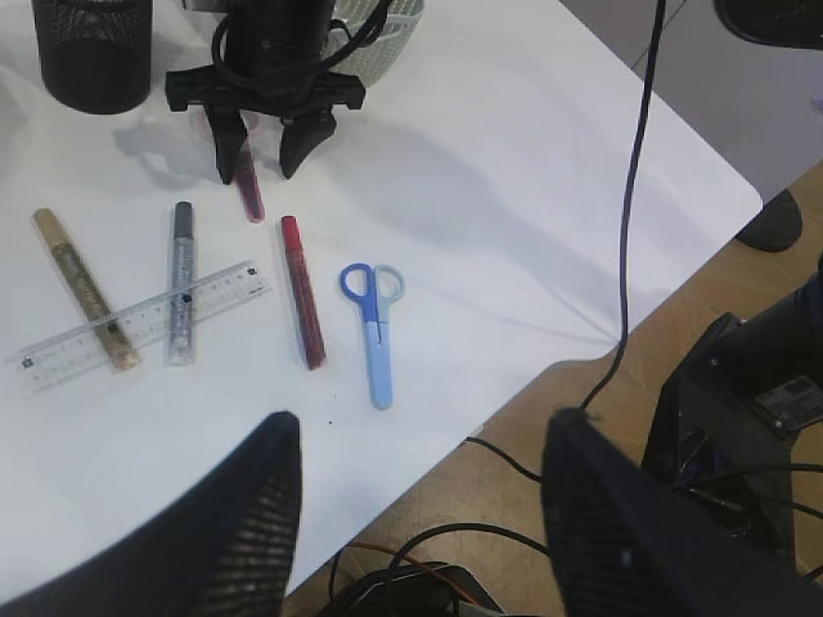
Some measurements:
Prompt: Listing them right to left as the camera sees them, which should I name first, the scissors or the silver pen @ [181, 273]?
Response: the scissors

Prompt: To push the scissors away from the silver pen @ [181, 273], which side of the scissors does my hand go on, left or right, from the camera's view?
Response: left

